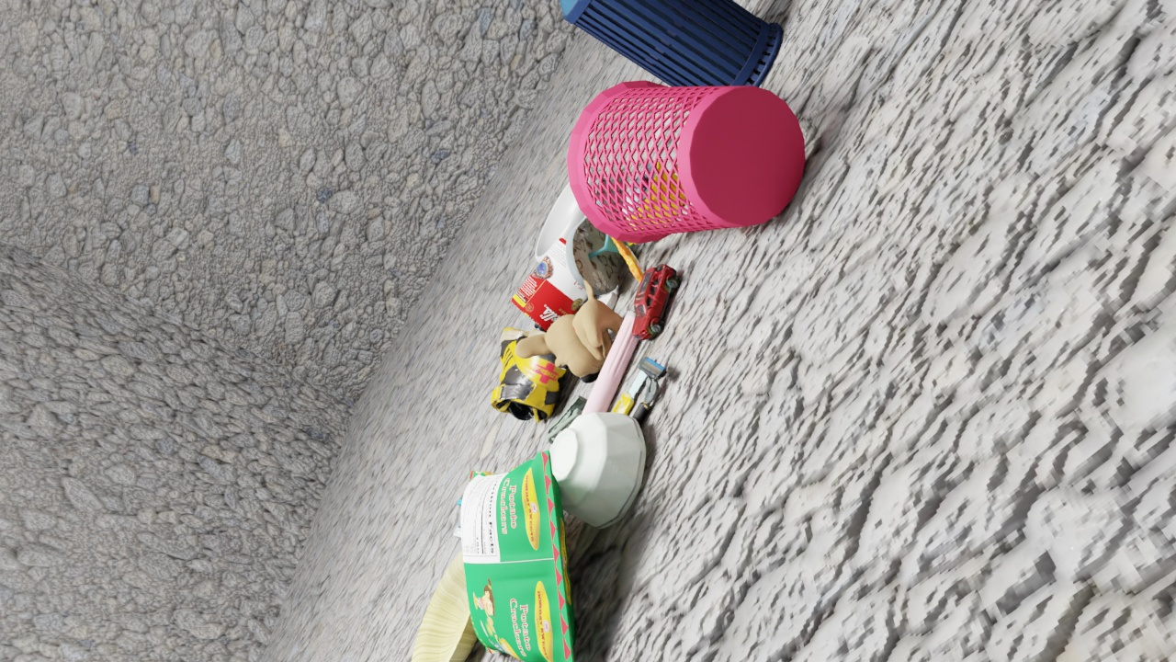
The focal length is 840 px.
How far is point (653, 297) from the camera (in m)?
0.94
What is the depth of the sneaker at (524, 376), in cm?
119.9
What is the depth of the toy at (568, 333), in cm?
103.7
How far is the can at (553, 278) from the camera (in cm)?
121.6
